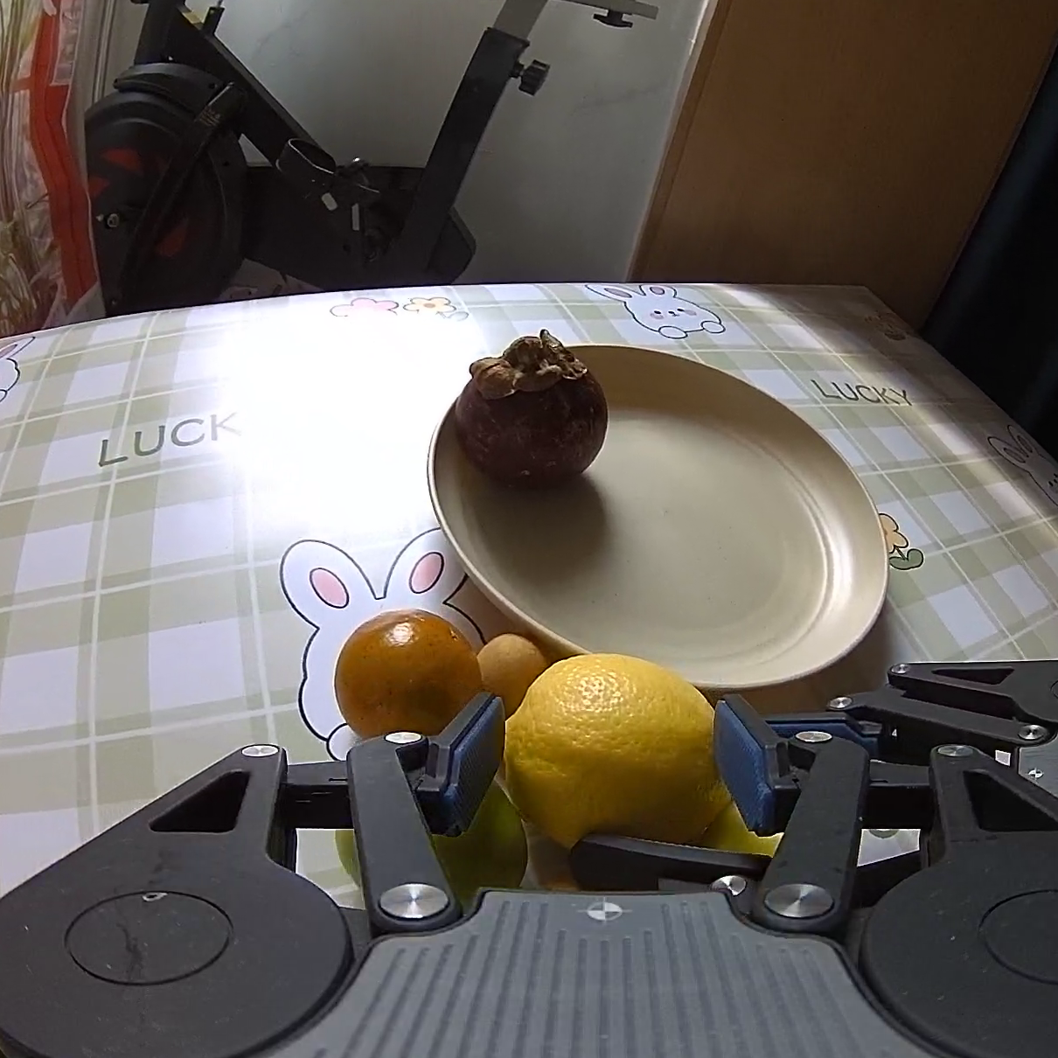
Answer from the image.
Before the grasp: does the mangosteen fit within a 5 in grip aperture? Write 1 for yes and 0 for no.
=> 1
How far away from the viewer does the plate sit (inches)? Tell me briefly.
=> Approximately 10.5 in.
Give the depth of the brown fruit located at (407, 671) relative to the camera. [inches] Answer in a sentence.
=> The camera is 6.3 in from the brown fruit located at (407, 671).
